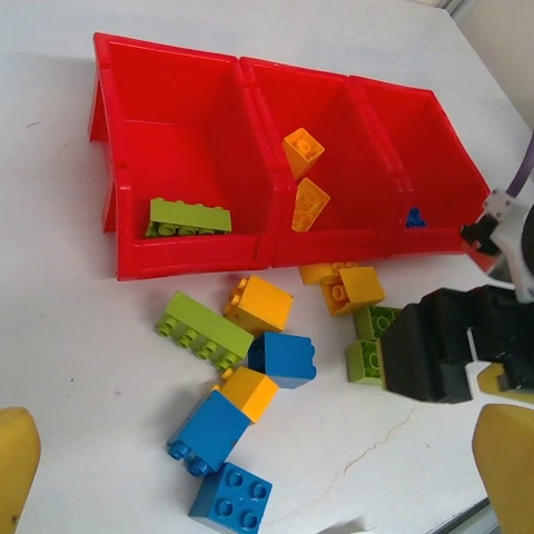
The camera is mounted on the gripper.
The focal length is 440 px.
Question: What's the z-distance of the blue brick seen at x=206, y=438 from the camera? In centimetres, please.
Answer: approx. 26.4 cm

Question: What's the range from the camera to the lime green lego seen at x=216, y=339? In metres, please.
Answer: approx. 0.296 m

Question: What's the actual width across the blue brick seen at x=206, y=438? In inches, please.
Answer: approx. 1.3 in

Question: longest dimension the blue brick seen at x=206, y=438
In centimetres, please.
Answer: approx. 4.7 cm

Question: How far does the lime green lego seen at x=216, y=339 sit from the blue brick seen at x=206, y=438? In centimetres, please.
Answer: approx. 6.4 cm

